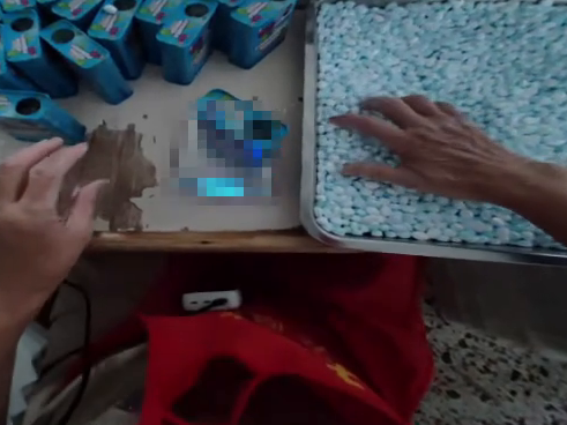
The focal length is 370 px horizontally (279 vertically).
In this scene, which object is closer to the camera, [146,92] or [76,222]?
[76,222]

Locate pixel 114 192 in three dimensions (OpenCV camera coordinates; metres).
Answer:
(-0.179, -0.027, 0.366)

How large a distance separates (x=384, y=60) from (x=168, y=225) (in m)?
0.343

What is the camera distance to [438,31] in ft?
1.410

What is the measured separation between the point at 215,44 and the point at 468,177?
31.8 centimetres

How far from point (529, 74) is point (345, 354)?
0.442 metres

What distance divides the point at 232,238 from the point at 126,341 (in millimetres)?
147

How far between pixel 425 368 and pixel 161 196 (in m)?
0.375

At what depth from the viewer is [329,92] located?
0.398 meters

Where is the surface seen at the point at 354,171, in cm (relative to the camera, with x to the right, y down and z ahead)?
(6.5, -5.5, 37.4)

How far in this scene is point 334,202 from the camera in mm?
376

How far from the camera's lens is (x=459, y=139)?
1.162 ft

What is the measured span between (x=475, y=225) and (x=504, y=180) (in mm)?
75

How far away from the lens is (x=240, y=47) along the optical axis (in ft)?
1.183

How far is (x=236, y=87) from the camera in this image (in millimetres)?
403

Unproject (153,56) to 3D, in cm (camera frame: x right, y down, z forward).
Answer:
(-15.3, -24.5, 38.4)

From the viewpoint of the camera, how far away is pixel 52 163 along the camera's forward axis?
0.236m

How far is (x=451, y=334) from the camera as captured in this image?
1.177 m

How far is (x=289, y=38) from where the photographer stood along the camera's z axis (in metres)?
0.418
